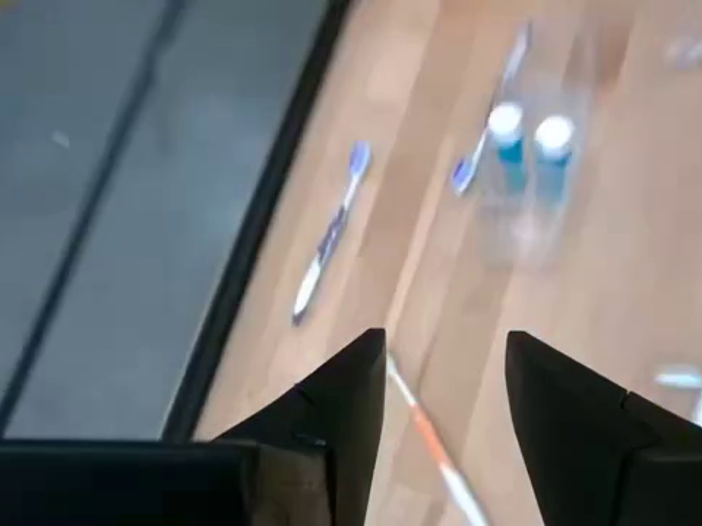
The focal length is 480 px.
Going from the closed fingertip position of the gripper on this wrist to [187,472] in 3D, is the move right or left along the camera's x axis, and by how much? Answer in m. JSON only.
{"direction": "left", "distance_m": 0.034}

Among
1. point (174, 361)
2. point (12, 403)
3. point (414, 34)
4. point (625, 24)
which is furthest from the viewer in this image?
point (12, 403)

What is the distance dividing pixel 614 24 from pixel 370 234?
0.990 feet

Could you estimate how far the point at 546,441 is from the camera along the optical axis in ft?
0.267

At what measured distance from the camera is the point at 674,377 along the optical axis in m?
0.333

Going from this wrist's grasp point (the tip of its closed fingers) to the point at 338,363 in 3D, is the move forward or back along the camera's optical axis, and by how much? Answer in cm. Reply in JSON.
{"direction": "back", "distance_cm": 2.2}

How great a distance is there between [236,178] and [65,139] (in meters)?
0.785

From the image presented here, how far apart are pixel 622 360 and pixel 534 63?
0.282m

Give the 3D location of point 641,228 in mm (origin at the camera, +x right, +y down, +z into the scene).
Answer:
(240, -29, 368)

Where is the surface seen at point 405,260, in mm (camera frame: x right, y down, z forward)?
(51, -2, 430)

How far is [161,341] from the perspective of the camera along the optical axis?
1531mm

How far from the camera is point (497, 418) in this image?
1.215ft

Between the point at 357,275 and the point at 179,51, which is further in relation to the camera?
the point at 179,51

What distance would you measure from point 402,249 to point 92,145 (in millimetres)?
1769

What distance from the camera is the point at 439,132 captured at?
449mm

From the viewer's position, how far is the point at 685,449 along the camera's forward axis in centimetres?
5.2

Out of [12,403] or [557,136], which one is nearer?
[557,136]

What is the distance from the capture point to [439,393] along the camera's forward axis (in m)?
0.391

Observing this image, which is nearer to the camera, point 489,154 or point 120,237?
point 489,154

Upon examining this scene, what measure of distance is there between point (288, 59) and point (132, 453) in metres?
1.765

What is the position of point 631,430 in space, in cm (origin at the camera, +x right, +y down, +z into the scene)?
(3.7, 2.2, 5.8)

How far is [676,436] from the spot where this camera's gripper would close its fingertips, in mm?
56

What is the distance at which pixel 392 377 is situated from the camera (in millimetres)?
407

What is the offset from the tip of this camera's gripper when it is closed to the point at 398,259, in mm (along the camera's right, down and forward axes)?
(23, -24, 324)

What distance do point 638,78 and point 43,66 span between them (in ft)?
7.549

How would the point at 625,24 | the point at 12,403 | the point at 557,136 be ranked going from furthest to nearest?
the point at 12,403, the point at 625,24, the point at 557,136

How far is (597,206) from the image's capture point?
384 mm
